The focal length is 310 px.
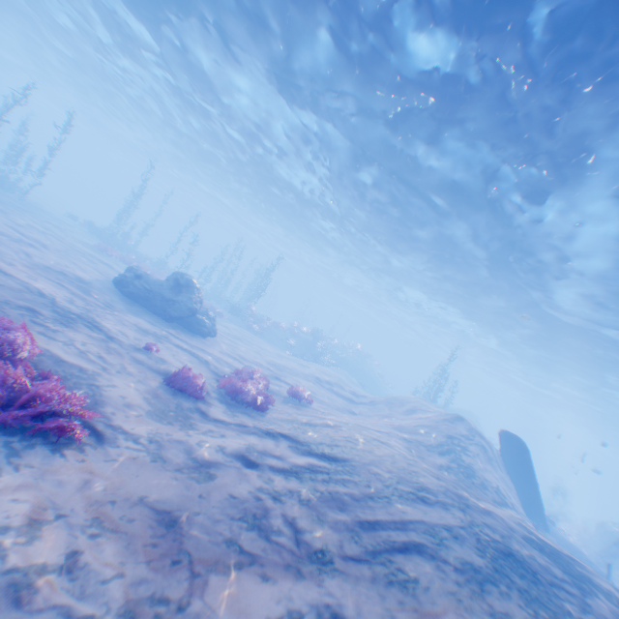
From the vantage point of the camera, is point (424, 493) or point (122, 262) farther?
point (122, 262)

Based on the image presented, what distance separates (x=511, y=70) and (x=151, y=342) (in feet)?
44.4

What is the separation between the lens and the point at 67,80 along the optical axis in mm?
35281

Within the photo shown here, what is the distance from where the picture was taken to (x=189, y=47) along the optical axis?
55.4 feet

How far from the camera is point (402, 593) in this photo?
11.8 feet

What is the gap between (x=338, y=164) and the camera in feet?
63.1

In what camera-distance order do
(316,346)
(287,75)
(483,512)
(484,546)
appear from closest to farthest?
(484,546) < (483,512) < (287,75) < (316,346)

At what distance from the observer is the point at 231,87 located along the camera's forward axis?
18.1 m

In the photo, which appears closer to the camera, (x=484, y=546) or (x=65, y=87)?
(x=484, y=546)

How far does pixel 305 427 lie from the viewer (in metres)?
8.48

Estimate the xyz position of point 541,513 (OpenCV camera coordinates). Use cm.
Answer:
(1089, 957, 1455)

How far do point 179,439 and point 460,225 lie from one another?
1797 centimetres

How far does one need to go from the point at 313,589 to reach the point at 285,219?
1429 inches

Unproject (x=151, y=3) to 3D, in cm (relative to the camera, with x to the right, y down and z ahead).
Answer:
(-782, -1514, 1530)

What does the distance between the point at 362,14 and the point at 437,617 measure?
1458 cm

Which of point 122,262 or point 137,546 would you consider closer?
point 137,546

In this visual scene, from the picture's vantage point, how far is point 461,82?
405 inches

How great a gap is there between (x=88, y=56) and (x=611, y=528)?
178 ft

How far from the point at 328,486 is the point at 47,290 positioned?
9.71m

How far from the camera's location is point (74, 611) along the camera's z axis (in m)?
2.62

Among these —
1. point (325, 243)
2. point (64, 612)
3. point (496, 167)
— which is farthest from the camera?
point (325, 243)

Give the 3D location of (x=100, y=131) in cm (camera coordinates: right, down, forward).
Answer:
(-3436, -2928, 5078)

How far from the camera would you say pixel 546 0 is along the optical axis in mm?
7363
